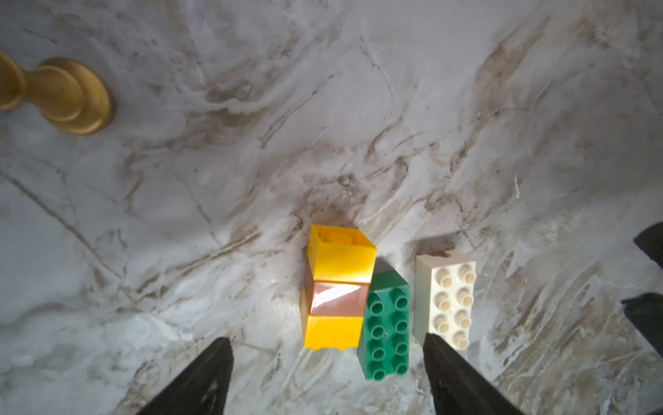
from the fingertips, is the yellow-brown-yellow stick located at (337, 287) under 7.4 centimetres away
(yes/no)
yes
